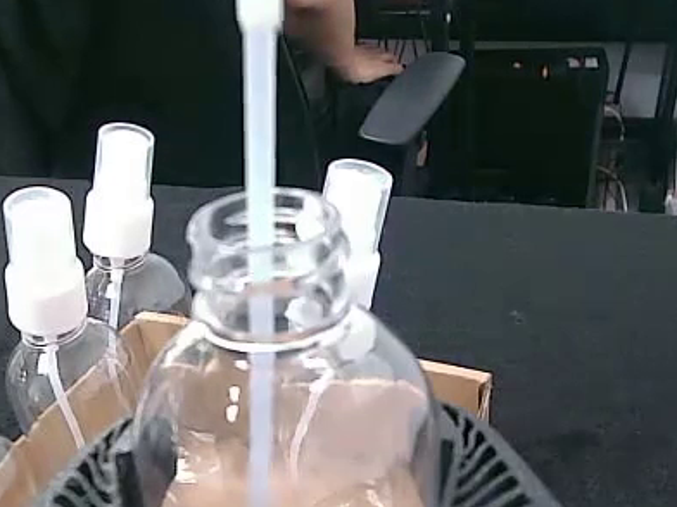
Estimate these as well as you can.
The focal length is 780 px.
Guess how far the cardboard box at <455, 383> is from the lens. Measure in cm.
~28.2 cm
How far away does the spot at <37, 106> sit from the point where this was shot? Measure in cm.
~69.4 cm
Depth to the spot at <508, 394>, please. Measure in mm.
~331 mm
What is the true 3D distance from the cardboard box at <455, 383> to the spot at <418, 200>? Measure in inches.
~7.7 in
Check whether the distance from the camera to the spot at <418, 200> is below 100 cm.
yep
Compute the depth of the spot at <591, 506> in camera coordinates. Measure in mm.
~284 mm
